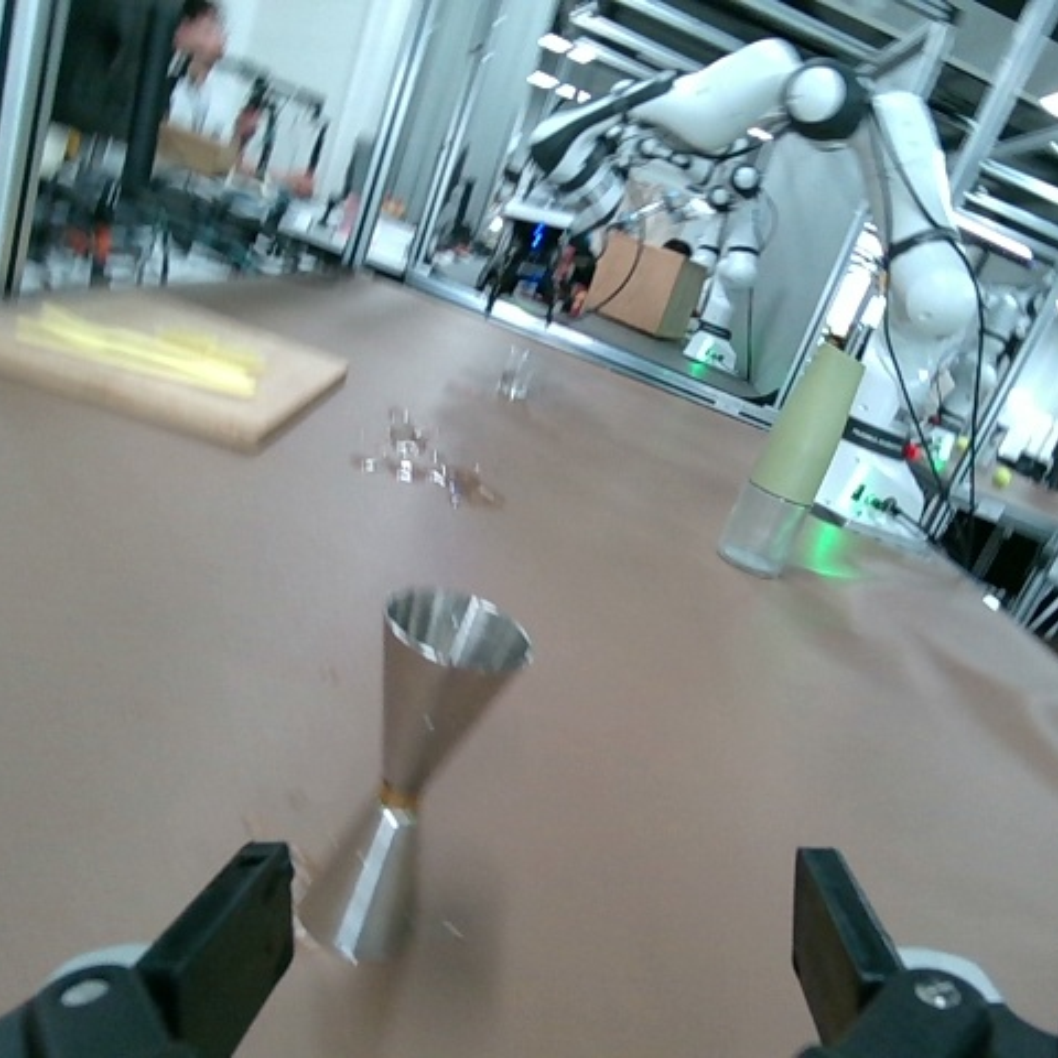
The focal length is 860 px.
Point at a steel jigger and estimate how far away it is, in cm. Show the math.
Position in the image: (408, 768)
Edges: (364, 961), (468, 594)
Size in pixels = √((468 - 364)² + (961 - 594)²) = 381 px
Real size ≈ 12.6 cm
Depth = focal length · real size / size in pixels = 860 · 12.6 / 381 = 28.4 cm
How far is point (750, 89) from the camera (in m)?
1.317
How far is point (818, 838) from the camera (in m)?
0.451
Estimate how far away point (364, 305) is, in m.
1.561
